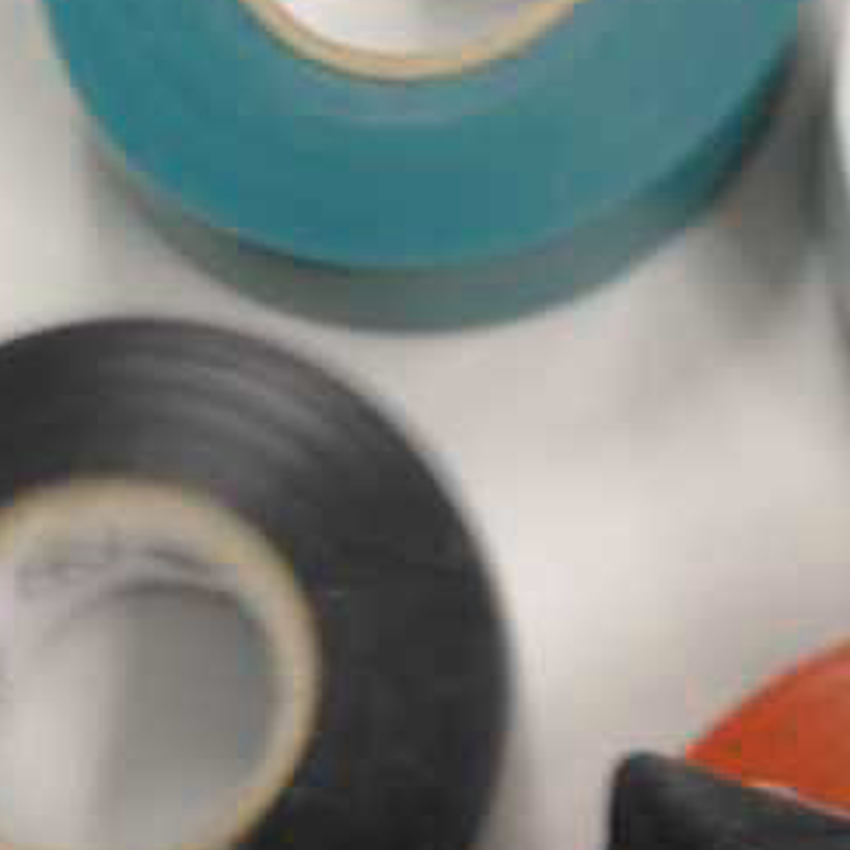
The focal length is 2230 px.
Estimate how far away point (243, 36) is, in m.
0.194
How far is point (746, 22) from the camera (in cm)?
18.7
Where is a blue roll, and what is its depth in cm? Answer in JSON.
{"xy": [498, 187], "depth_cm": 18.8}
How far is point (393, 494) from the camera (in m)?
0.183
